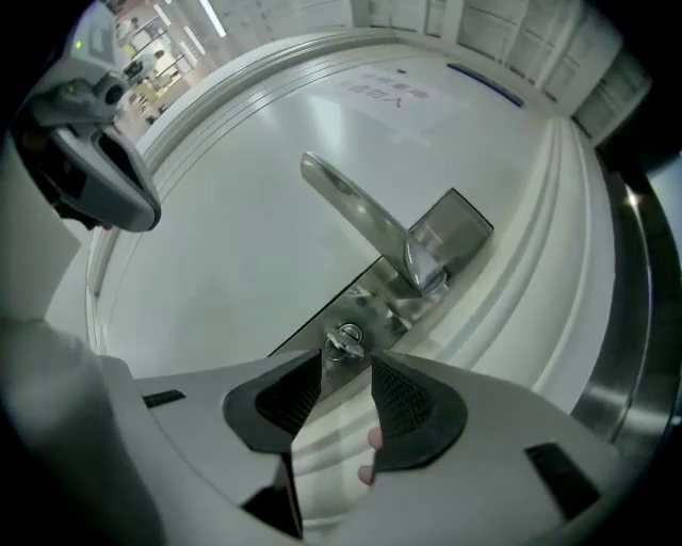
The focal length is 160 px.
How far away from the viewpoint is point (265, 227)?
18.8cm

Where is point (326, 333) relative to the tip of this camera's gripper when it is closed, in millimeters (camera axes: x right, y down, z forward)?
(-8, 8, 45)

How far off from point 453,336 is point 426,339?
0.026 m

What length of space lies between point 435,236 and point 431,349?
4.67 inches

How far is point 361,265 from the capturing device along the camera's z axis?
16.5 centimetres

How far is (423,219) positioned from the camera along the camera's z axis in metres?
0.169

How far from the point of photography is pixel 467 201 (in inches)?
6.63

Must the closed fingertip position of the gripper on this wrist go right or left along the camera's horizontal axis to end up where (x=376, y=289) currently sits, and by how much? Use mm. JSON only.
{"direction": "right", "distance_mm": 41}

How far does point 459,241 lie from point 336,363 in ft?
0.611

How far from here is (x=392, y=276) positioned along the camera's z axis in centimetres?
15.5

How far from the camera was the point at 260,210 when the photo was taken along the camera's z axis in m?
0.195

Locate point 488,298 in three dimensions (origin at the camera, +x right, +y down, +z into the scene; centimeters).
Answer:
(14.8, 2.7, 12.8)

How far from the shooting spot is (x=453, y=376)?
62mm

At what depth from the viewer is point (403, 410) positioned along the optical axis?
0.068 m

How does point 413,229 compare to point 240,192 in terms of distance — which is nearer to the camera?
point 413,229

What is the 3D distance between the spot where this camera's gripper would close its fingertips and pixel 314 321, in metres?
0.055

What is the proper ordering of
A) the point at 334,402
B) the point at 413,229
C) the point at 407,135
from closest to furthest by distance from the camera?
the point at 334,402 → the point at 413,229 → the point at 407,135

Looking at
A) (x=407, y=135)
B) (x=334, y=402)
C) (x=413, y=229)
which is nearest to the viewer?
(x=334, y=402)

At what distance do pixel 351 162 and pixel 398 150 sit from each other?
0.074 meters

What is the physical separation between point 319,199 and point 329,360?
0.593 ft

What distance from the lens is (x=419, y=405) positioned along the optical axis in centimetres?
5.8

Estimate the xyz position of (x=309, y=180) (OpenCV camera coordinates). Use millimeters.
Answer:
(-25, -72, 117)

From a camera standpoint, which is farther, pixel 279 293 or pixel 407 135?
pixel 407 135

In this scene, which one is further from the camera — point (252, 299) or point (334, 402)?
point (252, 299)

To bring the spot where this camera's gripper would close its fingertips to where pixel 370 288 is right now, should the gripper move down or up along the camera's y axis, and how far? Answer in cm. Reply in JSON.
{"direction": "up", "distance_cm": 3.6}

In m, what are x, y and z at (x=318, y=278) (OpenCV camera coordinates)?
(-0.025, 0.008, 0.167)
